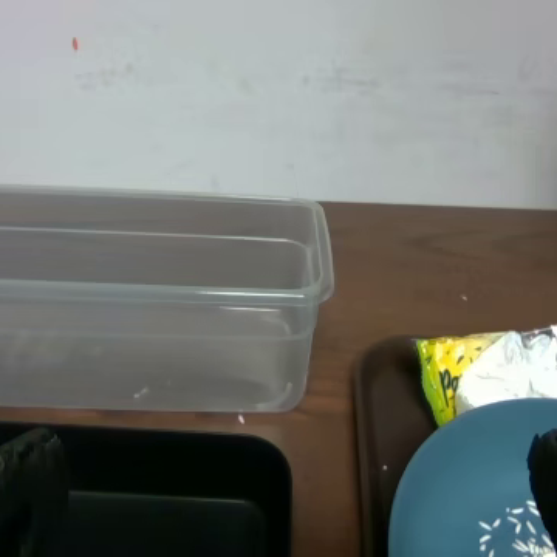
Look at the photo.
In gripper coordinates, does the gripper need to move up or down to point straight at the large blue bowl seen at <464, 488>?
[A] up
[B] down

[B] down

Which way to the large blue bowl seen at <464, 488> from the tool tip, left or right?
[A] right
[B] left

[A] right

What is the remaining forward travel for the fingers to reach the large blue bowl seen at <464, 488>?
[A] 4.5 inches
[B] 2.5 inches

[A] 4.5 inches

